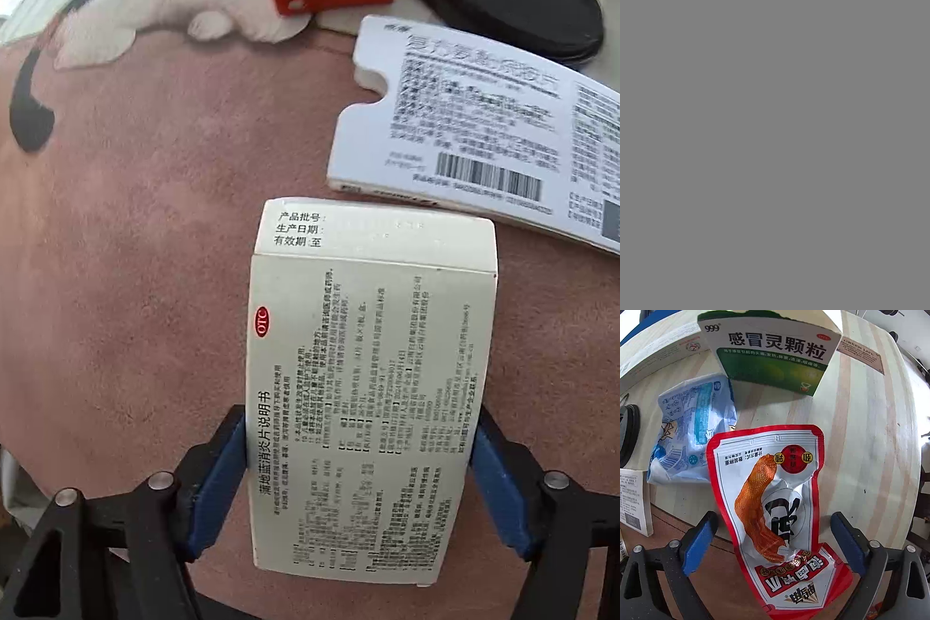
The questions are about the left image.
Side to side, the width of the cream medicine box at x=370, y=385 is about 0.071 metres.
Looking at the pink mat at x=123, y=269 and the cream medicine box at x=370, y=385, the one further back is the pink mat.
